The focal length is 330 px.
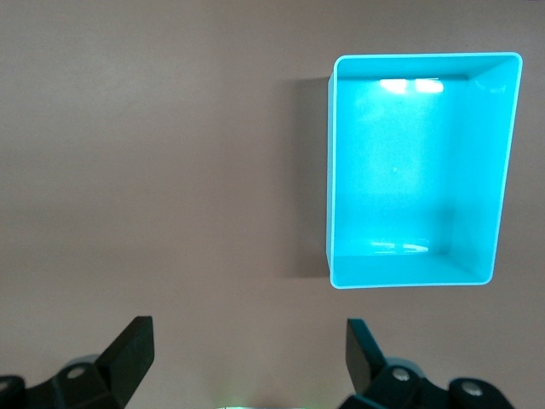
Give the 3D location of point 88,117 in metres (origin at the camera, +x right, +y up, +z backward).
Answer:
(-0.298, 0.142, -0.525)

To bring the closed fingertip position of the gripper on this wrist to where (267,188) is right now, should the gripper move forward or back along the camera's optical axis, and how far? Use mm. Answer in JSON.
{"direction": "forward", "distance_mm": 390}

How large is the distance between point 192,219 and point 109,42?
0.30 m

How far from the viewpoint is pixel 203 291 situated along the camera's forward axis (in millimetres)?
596

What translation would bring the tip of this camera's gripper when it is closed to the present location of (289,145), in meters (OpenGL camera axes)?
(0.035, 0.159, -0.375)

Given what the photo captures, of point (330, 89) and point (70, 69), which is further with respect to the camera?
point (70, 69)

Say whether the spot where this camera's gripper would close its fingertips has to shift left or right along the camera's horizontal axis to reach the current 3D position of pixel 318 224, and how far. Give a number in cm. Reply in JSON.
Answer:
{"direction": "right", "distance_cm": 8.7}

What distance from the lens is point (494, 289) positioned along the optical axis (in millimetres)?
598

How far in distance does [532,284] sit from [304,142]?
0.49m

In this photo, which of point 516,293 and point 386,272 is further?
point 516,293

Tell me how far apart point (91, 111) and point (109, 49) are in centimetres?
9.9

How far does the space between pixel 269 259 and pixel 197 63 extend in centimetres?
34.3

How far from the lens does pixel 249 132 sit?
1.749 ft

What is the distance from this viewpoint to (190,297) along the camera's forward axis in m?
0.60

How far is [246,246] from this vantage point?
577mm

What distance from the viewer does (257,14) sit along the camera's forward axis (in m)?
0.49

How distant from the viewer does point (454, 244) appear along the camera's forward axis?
56.8 centimetres

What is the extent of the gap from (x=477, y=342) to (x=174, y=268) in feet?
1.92

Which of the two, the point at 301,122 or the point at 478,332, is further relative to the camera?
the point at 478,332

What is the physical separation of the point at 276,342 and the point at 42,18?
0.66 meters

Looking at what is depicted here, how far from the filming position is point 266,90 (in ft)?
1.70

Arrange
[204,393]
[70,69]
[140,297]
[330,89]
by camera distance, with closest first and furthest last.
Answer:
[330,89], [70,69], [140,297], [204,393]

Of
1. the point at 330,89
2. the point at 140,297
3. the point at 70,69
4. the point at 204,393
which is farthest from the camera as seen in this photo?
the point at 204,393

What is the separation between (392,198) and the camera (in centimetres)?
55.9

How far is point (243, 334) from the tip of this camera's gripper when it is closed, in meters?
0.49

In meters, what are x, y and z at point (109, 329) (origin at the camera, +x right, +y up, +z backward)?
(-0.308, -0.231, -0.611)

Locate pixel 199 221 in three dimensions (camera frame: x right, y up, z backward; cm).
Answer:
(-12.8, -2.6, -56.6)
